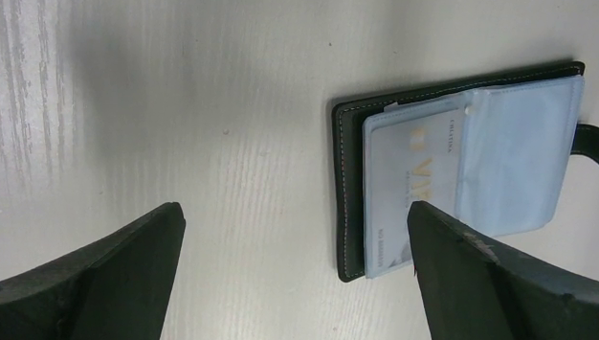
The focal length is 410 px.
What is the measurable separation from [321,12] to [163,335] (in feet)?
0.575

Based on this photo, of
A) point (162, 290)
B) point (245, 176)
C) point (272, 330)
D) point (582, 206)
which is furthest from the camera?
point (582, 206)

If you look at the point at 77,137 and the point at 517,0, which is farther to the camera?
the point at 517,0

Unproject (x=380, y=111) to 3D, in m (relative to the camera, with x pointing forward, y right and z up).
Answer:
(0.197, 0.039, 0.028)

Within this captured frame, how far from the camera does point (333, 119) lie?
0.193 metres

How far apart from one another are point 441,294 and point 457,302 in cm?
1.2

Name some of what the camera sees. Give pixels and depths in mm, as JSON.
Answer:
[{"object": "table", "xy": [295, 209], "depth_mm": 210}, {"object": "whitish-grey credit card", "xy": [410, 182], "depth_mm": 215}]

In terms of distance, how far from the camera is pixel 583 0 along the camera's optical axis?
0.723 feet

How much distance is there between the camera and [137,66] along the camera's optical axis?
0.158 meters

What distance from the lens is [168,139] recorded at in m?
0.173

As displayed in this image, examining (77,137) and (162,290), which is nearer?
(162,290)

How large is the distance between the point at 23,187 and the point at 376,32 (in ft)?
0.530

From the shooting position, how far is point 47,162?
161 mm

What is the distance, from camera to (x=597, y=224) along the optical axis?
0.312 meters

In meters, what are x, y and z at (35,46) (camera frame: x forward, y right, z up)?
(0.144, -0.093, 0.044)

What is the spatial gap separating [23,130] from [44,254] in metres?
0.055

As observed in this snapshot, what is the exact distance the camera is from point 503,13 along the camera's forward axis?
0.677ft

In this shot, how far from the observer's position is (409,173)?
212mm
